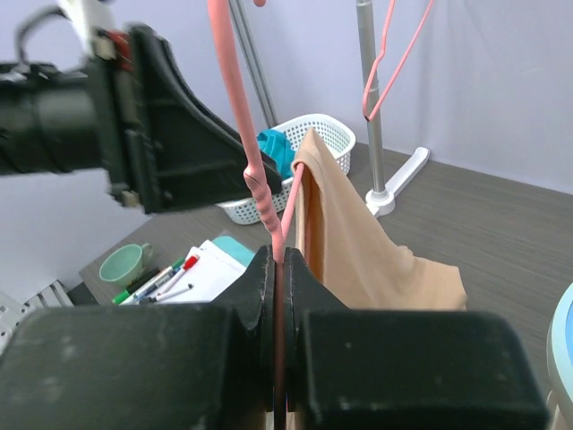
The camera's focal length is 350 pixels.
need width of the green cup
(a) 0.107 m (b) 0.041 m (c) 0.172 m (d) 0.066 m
(a) 0.107 m

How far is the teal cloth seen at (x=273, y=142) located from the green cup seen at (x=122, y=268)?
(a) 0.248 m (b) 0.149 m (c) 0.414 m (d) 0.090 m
(c) 0.414 m

